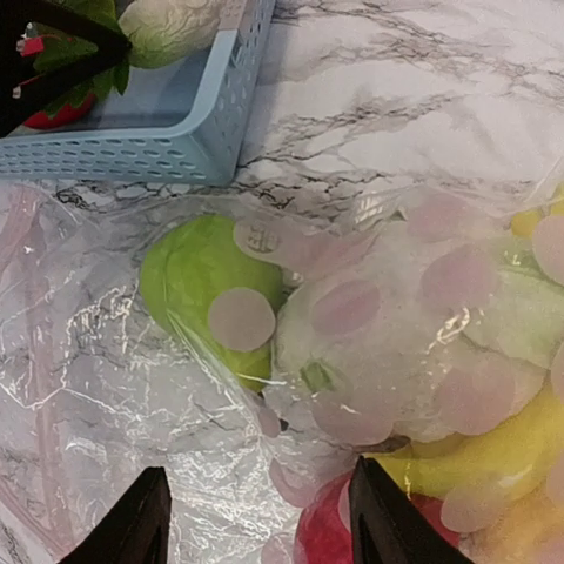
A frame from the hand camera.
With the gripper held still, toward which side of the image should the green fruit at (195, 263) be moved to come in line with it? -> Right
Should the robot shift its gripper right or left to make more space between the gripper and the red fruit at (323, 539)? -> Left
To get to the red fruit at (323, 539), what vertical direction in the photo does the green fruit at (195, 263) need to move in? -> Down
